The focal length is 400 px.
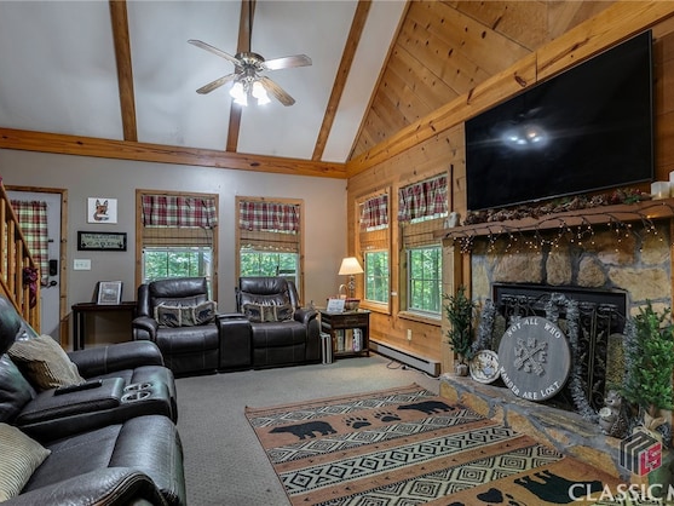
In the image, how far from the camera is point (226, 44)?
461 centimetres

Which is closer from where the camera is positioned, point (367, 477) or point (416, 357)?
point (367, 477)

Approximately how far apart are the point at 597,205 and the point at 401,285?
2784 millimetres

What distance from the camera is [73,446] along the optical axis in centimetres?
163

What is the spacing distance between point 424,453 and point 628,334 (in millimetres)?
1435

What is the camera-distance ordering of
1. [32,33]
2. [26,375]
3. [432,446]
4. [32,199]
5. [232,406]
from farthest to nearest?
[32,199] → [32,33] → [232,406] → [432,446] → [26,375]

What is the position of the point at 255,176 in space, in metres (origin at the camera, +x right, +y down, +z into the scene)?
(-1.20, -1.14, 5.89)

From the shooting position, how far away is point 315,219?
20.3 ft

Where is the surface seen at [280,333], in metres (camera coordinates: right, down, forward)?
(-0.66, 0.93, 4.60)

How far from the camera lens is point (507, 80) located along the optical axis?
343 cm

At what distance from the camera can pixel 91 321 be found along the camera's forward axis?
499 centimetres

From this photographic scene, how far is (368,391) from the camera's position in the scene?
375 centimetres

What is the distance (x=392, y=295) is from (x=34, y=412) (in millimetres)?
4031

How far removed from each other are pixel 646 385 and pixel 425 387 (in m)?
1.93

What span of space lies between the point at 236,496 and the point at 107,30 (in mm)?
4643

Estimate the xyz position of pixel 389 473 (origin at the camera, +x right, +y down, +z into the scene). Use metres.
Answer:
(0.30, 1.27, 2.30)

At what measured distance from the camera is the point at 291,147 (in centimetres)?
593

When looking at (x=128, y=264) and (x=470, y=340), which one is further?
(x=128, y=264)

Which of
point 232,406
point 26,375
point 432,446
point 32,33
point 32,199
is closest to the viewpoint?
point 26,375

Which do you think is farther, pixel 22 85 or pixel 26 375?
pixel 22 85

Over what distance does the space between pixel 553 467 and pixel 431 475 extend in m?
0.74

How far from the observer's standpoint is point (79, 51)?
431 centimetres

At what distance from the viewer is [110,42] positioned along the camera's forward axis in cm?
431
